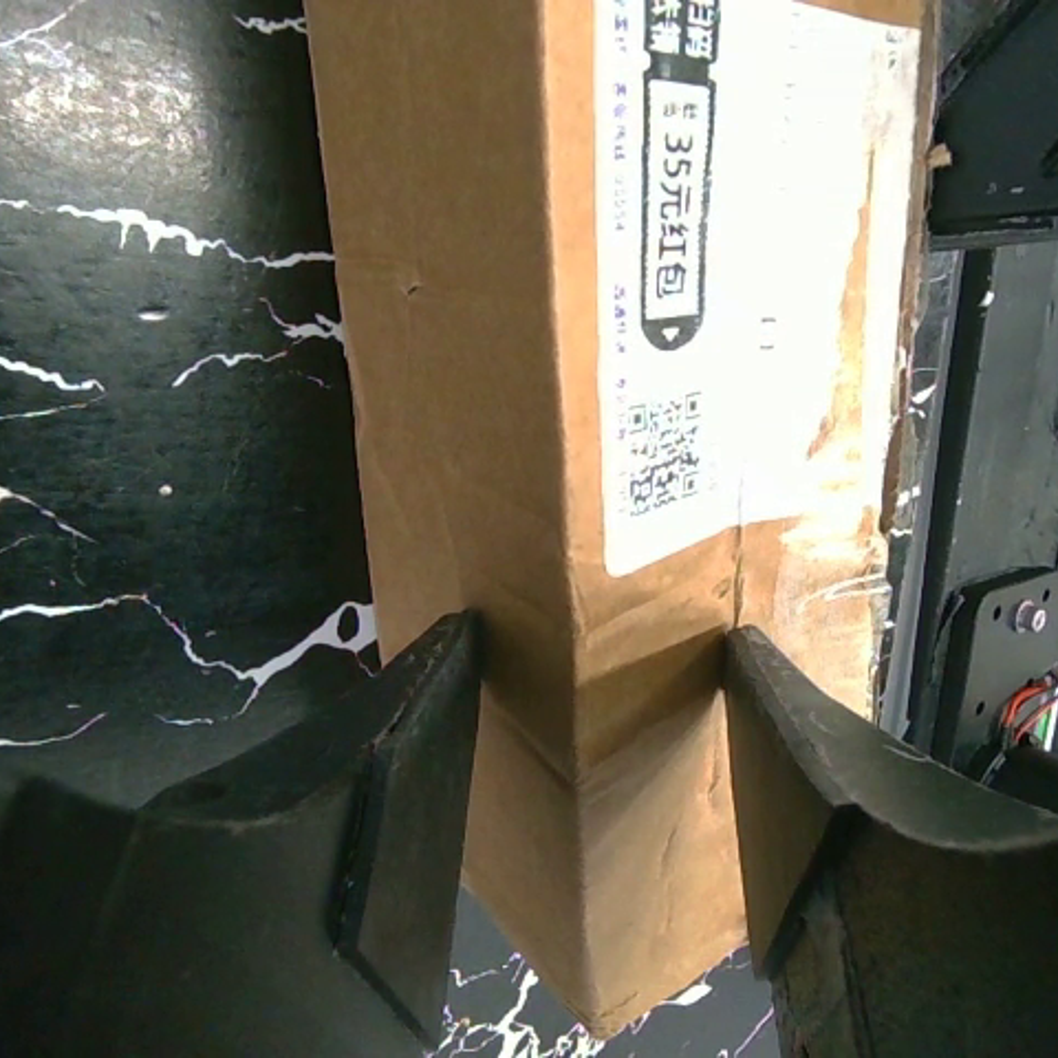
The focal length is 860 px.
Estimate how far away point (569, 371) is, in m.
0.11
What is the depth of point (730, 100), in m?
0.11
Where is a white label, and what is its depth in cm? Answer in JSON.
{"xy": [730, 104], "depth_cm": 11.1}
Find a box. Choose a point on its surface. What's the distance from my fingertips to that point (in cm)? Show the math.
Where the fingertips would meet: pixel (607, 648), depth ≈ 14.9 cm
Box: pixel (627, 219), depth ≈ 10.6 cm
Forward = object depth − fingertip depth = 10.6 − 14.9 = -4.3 cm
Right of the fingertips ≈ 0.3 cm
Down from the fingertips ≈ -5.9 cm
Distance = √(forward² + right² + down²) = √((-4.3)² + 0.3² + (-5.9)²) = 7.3 cm
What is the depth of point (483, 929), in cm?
21.7
